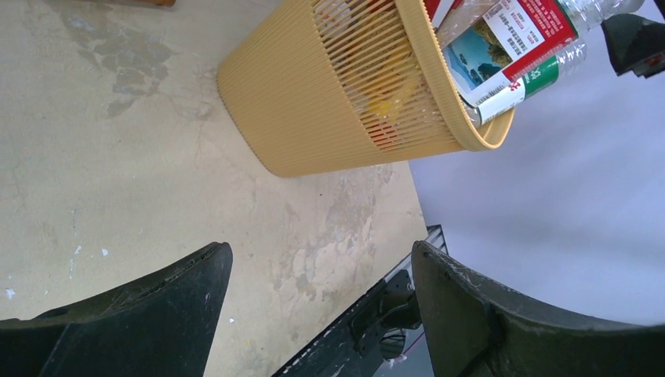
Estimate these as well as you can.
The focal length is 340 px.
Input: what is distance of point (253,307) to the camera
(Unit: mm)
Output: Roughly 443mm.
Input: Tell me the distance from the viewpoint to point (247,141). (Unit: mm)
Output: Roughly 473mm.
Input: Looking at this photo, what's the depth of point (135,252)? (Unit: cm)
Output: Roughly 35.1cm.
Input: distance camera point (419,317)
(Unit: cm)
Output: Roughly 55.5cm.
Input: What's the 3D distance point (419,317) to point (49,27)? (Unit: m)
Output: Roughly 0.599m.
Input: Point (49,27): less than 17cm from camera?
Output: No.
